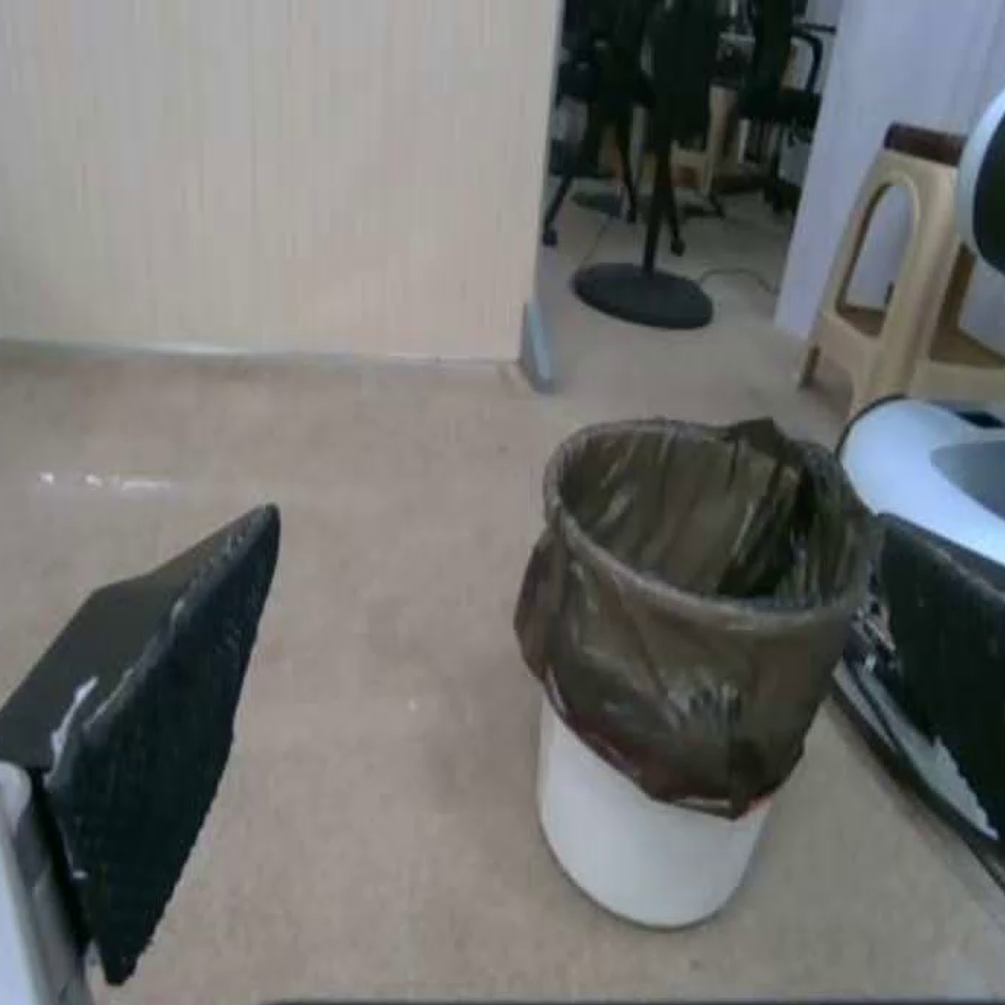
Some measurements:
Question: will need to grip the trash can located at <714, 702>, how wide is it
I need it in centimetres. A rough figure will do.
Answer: 23cm

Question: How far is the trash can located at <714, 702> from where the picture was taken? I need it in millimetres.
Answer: 458mm

